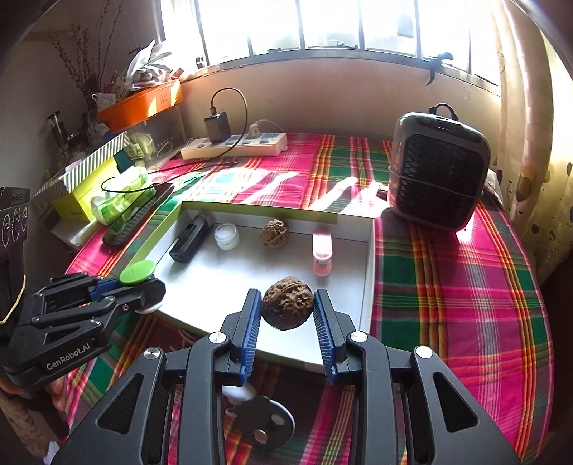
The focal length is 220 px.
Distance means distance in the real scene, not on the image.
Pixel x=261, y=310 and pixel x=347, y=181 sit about 10.5 inches from each other.
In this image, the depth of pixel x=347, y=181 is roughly 12.7 inches.
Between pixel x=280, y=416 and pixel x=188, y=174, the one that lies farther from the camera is pixel x=188, y=174.
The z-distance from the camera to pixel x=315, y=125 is 19.6 inches.
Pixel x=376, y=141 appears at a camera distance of 17.3 inches.
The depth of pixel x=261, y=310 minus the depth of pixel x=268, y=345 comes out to -2.0 inches.
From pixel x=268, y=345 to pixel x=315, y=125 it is 20.1 inches.
